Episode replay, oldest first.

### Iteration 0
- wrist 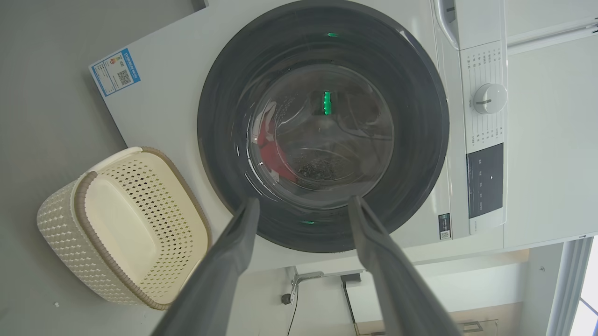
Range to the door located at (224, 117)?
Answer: about 360 mm
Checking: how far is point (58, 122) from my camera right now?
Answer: about 353 mm
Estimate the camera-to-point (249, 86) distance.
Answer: about 353 mm

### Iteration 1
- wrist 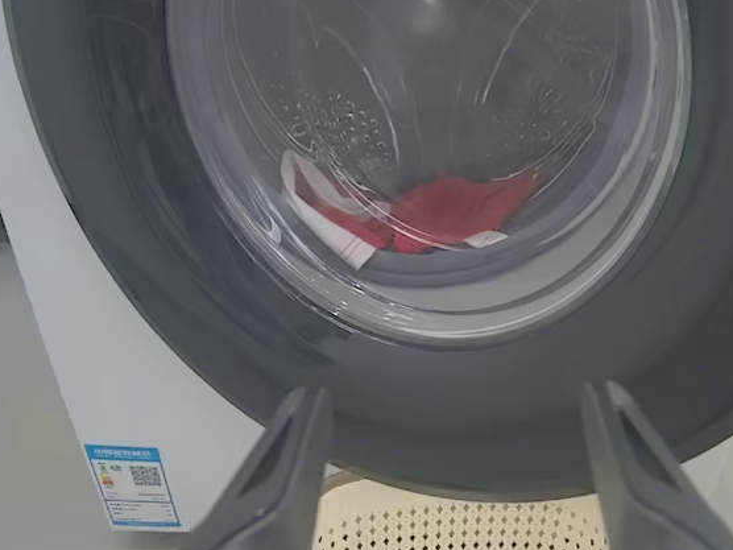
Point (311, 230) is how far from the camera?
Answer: about 385 mm
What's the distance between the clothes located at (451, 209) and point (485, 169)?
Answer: about 35 mm
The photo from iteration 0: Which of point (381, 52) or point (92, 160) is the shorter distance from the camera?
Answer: point (381, 52)
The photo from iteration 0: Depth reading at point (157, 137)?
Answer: about 383 mm
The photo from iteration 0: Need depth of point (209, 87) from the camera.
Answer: about 329 mm
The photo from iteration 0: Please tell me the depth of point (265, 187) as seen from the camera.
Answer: about 428 mm
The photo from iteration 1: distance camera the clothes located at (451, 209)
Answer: about 429 mm
